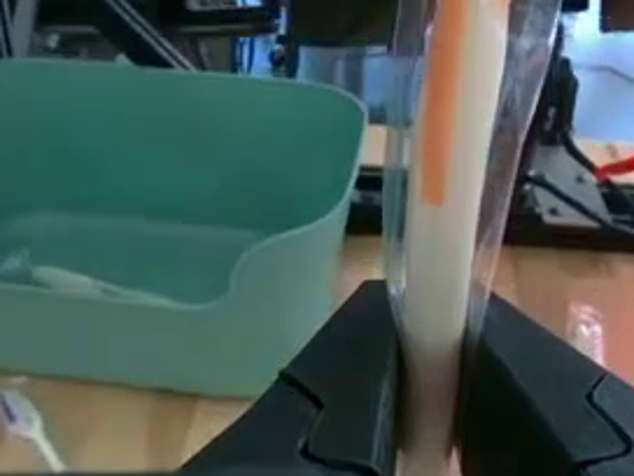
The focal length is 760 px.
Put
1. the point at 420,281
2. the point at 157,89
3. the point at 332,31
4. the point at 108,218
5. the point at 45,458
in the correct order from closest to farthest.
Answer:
1. the point at 420,281
2. the point at 332,31
3. the point at 45,458
4. the point at 157,89
5. the point at 108,218

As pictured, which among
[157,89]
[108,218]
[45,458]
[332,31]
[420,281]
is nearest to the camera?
[420,281]

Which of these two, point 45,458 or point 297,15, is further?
point 45,458

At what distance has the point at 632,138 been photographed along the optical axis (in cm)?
258.5

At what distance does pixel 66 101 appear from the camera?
1.666 feet

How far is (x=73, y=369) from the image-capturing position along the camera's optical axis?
1.369 feet

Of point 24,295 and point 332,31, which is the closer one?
point 332,31

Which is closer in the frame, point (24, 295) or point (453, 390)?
point (453, 390)

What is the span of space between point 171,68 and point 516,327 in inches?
17.36

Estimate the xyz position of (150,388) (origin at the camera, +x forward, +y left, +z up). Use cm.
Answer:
(42.4, 9.0, -8.1)

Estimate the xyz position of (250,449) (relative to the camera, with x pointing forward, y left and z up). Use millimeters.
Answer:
(63, 5, -17)

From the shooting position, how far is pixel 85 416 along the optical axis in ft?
1.34

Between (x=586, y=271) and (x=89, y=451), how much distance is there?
1.103ft

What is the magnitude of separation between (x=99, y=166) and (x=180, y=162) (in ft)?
0.19

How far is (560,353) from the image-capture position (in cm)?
8.0

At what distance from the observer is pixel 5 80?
501 millimetres

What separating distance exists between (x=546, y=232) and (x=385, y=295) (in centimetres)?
46.5

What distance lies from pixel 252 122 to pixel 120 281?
13.6cm

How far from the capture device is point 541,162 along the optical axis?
0.58m

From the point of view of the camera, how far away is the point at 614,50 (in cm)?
335.1

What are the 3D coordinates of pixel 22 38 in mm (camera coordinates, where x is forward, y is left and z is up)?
(514, 198, 134)

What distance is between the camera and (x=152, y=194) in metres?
0.54
